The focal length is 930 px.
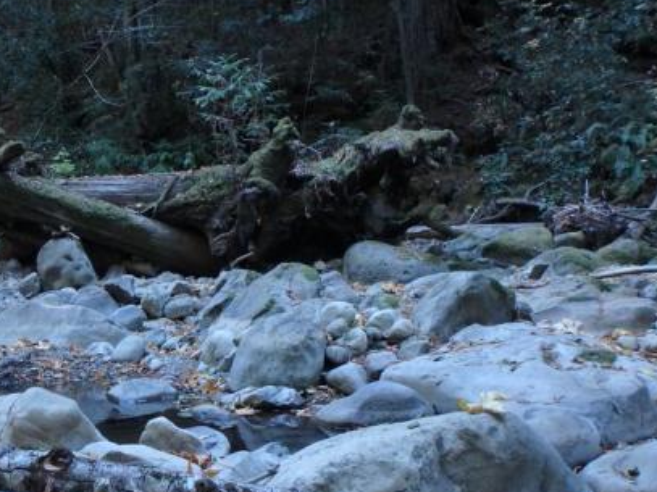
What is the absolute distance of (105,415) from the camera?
6.35 m

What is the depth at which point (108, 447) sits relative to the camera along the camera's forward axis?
3.15 m

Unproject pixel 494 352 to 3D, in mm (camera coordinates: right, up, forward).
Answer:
(1108, -724, 6360)

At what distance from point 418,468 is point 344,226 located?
7409 mm

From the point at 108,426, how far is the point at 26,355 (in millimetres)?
2007

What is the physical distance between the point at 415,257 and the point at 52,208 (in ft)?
13.1

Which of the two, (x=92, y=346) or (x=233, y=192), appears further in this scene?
(x=233, y=192)

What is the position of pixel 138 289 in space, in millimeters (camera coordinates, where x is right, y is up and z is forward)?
(-2029, -461, 9738)

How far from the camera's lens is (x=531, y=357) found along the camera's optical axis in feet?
20.2

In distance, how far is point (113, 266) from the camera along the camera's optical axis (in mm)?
10728

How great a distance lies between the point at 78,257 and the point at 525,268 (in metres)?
4.79

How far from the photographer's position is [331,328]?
7540 millimetres

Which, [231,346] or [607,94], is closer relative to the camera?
[231,346]

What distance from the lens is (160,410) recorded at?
21.2 feet

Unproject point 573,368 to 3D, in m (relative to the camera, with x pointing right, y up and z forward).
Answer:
(1.53, -0.78, 5.98)

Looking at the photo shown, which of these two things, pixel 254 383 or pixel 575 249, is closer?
pixel 254 383

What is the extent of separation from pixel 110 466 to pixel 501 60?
14336 mm

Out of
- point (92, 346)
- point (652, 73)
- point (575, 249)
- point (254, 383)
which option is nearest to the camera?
point (254, 383)

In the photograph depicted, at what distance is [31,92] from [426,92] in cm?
647

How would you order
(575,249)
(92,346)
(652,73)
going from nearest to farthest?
(92,346) → (575,249) → (652,73)

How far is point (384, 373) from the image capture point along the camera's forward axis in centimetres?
648

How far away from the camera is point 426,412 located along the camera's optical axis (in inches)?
231

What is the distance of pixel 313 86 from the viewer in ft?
52.3
